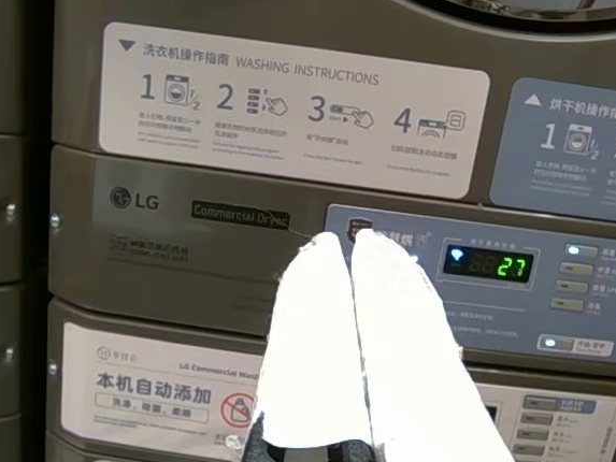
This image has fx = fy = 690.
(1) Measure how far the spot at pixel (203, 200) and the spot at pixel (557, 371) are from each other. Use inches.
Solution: 12.6
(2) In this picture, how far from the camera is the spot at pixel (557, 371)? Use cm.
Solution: 57.6
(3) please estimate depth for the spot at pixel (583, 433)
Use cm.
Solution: 59.3
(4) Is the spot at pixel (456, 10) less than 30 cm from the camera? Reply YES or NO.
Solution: NO.
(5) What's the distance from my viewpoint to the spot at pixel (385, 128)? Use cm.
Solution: 52.1
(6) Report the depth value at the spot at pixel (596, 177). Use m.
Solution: 0.531
